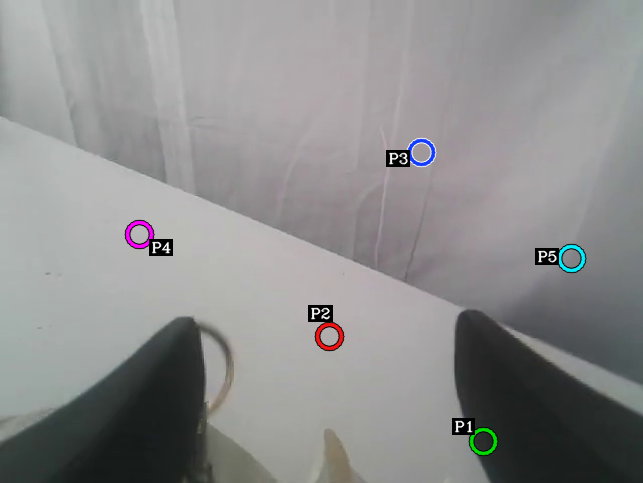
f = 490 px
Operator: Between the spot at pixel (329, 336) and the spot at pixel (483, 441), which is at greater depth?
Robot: The spot at pixel (329, 336) is further.
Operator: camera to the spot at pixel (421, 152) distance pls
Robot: 0.562 meters or so.
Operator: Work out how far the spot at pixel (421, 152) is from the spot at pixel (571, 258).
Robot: Looks like 0.194 meters.
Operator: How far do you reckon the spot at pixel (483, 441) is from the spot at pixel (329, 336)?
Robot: The distance is about 0.400 meters.
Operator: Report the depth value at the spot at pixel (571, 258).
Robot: Roughly 0.526 meters from the viewpoint.
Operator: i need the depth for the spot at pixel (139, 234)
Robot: Estimated at 0.597 meters.
